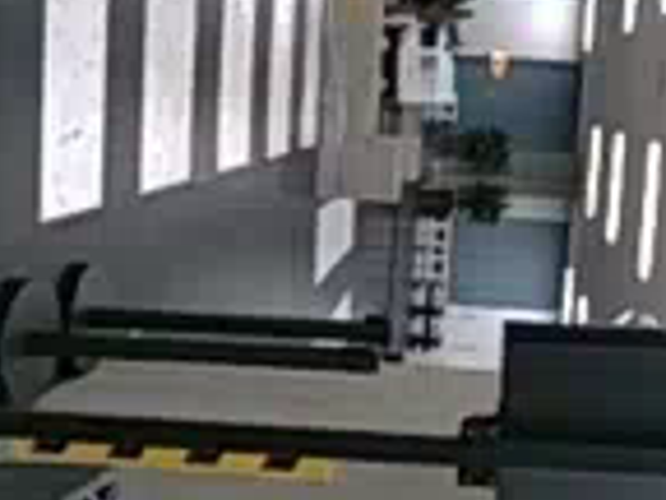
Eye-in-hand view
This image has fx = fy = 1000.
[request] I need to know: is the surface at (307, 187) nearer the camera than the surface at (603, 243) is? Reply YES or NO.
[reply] YES
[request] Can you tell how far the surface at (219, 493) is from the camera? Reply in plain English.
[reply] From where the picture was taken, the surface at (219, 493) is about 2.52 m away.
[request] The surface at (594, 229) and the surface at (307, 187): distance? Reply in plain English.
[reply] The 3D distance between the surface at (594, 229) and the surface at (307, 187) comes to 4.79 m.
